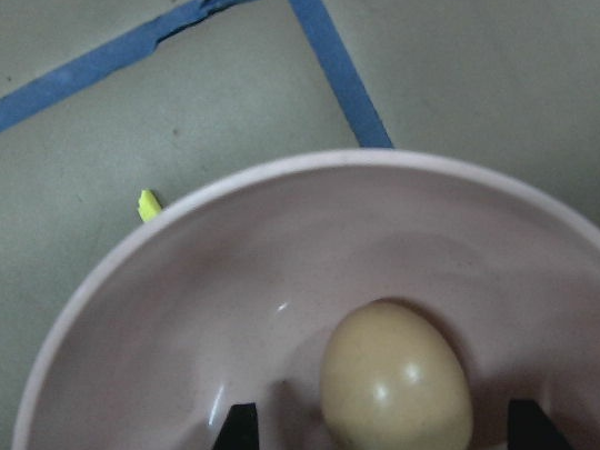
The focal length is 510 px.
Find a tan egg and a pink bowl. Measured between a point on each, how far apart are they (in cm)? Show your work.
Tan egg: at (396, 411), depth ≈ 14.3 cm
Pink bowl: at (317, 261), depth ≈ 15.8 cm
Difference across the image ≈ 4.7 cm
Depth difference = 15.8 − 14.3 = 1.5 cm
Distance = √(difference across the image² + depth difference²) = √(4.7² + 1.5²) = 4.9 cm
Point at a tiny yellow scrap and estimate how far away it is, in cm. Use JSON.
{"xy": [147, 205], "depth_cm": 17.1}
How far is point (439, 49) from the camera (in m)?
0.17
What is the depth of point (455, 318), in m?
0.17
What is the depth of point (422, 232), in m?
0.14
